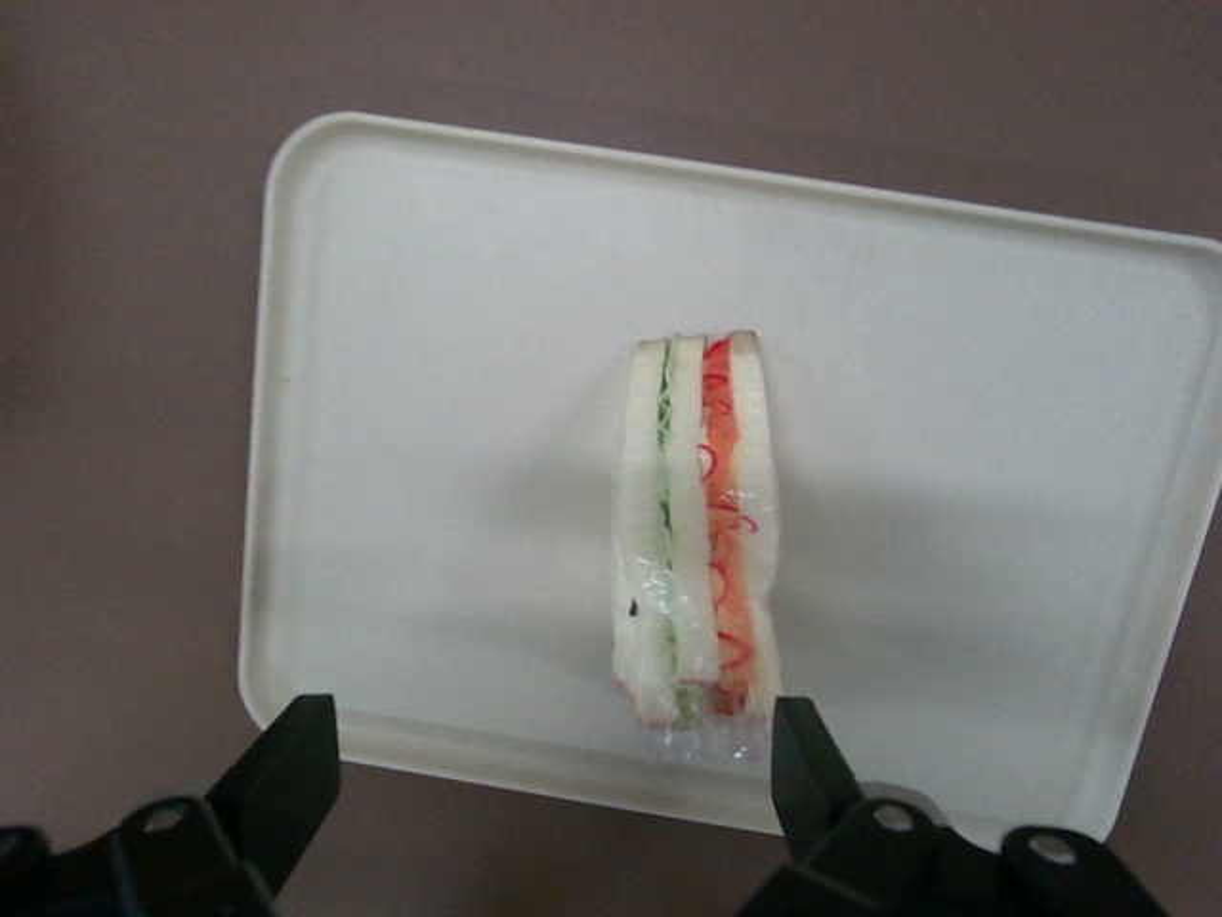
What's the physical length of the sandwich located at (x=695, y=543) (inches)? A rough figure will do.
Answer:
Approximately 5 in.
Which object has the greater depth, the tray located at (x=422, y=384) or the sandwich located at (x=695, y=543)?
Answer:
Farther: the tray
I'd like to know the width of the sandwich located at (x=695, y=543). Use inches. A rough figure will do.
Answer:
I'd estimate 2 in.
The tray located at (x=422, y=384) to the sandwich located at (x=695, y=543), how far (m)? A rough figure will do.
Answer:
About 0.13 m, straight-line.
